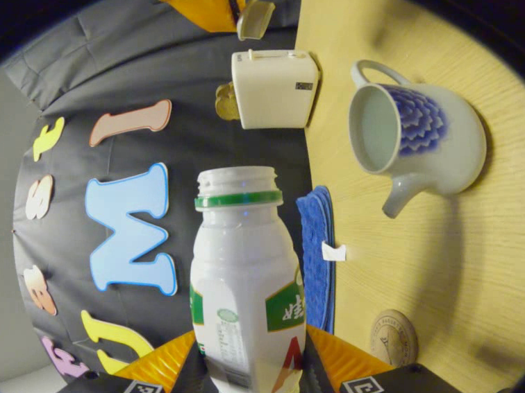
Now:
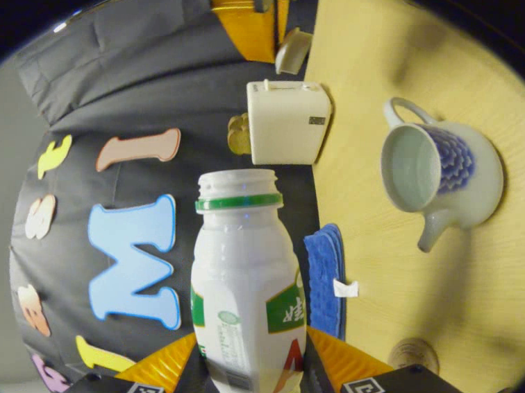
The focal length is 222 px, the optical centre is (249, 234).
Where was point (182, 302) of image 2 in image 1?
[179, 269]
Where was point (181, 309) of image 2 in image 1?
[177, 276]
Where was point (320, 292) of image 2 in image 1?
[311, 255]
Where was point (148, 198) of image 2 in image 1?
[141, 168]
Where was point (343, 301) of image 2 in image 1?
[332, 264]
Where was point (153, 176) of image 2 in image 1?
[146, 146]
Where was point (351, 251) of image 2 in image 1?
[340, 213]
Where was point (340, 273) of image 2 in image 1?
[329, 236]
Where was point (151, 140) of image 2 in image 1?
[142, 112]
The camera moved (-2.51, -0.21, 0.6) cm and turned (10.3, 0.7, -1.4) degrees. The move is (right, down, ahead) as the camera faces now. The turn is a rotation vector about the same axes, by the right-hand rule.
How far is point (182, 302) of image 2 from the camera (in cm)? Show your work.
In image 1: (179, 269)
Lens distortion: too large to triangulate
Estimated depth ≈ 50.1 cm
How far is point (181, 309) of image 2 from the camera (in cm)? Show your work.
In image 1: (177, 276)
Lens distortion: too large to triangulate
Estimated depth ≈ 49.9 cm
